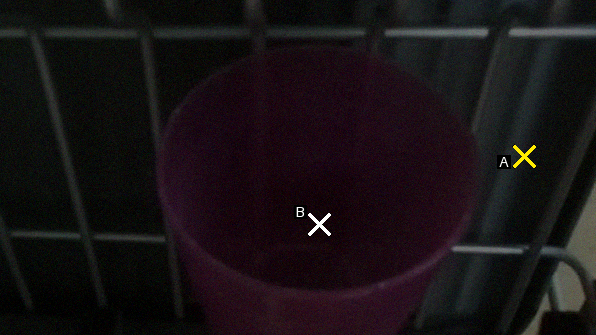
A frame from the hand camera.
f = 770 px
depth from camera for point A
Around 0.253 m.
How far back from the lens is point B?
Around 0.253 m.
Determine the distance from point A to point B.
Around 0.065 m.
